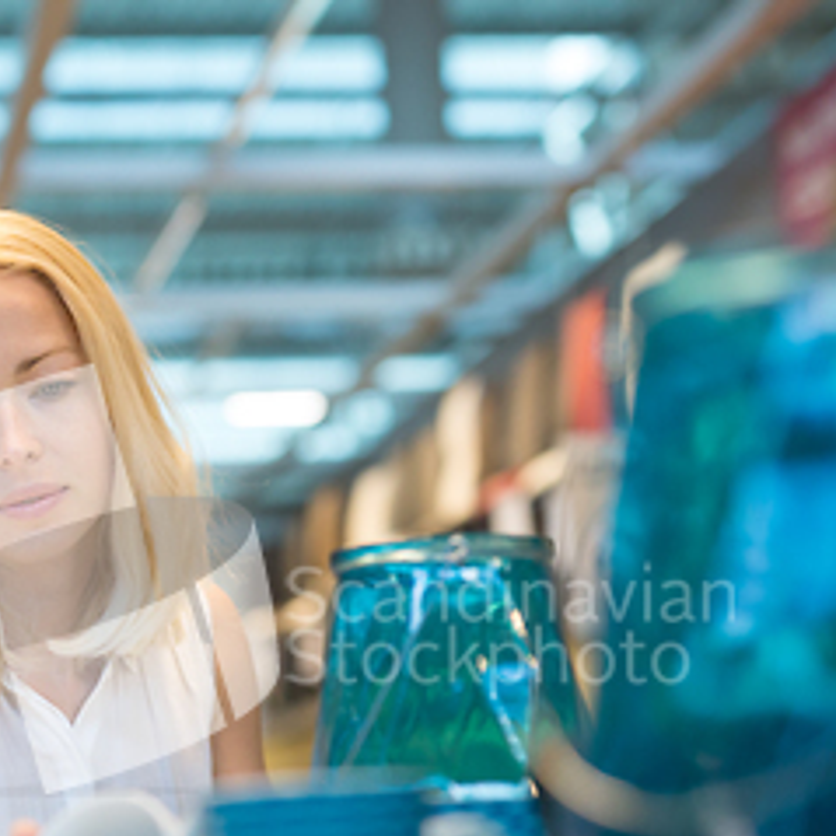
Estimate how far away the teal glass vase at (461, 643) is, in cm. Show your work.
Opposite edges: (321, 695), (577, 695)
Actual span: about 9.8 cm
Span in pixels = 577 - 321 = 256 px
Focal length: about 1710 px
Depth = focal length * actual span / span in pixels = 1710 * 9.8 / 256 = 65.5 cm
